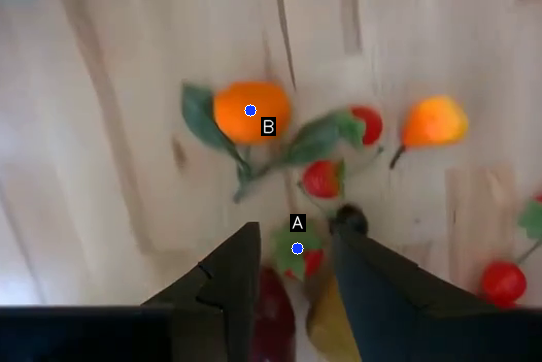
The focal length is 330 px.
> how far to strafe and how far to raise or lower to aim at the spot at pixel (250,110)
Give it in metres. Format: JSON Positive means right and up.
{"right_m": -0.019, "up_m": 0.029}
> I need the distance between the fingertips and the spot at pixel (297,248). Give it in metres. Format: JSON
{"result_m": 0.106}
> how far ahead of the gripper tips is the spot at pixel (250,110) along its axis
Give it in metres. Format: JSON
{"result_m": 0.085}
